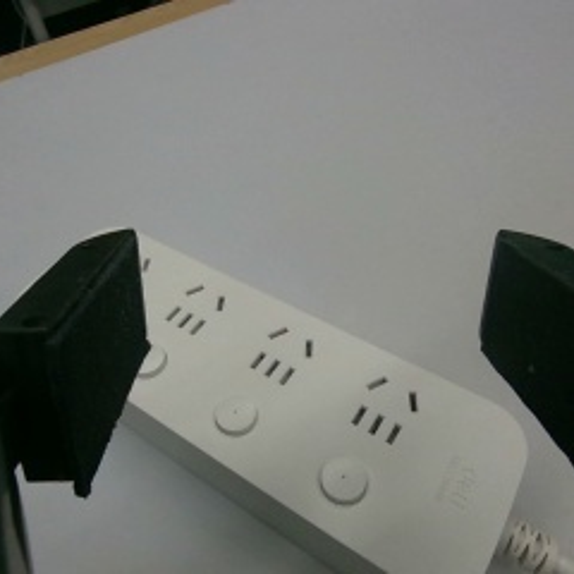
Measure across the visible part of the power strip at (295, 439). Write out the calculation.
Actual span ≈ 7.2 cm
Edges: (259, 516), (346, 335)
Apparent span = √((346 - 259)² + (516 - 335)²) = 201 px
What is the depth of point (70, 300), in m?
0.082
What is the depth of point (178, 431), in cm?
17.8
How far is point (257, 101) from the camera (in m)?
0.387
